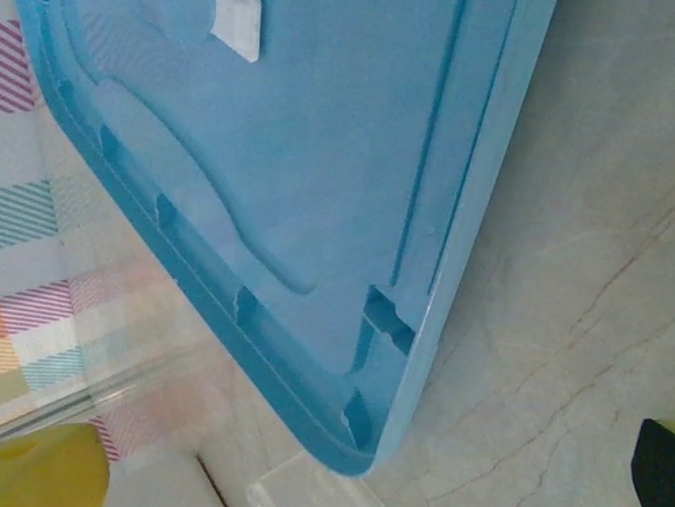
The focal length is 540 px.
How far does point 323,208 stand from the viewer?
14.9cm

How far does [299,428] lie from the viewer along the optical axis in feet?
0.614

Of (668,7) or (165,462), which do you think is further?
(165,462)

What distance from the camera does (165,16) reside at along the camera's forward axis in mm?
192

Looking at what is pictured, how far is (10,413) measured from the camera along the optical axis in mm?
847

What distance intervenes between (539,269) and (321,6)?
3.03 inches

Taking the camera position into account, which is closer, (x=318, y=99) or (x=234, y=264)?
(x=318, y=99)

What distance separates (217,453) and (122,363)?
0.238 meters

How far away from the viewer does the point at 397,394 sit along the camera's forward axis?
0.128 meters

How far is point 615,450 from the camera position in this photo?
103 mm

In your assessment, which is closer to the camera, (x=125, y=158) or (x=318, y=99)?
(x=318, y=99)

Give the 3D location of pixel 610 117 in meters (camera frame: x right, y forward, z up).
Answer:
(0.044, 0.084, 0.022)

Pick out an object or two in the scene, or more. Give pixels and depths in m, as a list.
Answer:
- blue lid [314,98]: 0.136 m

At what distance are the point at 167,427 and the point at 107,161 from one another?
259mm

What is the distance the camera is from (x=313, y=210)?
0.506 feet

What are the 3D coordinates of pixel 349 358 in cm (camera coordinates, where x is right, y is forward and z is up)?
(0.4, 16.5, -3.2)

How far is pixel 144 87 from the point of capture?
0.760ft

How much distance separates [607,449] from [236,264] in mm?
146
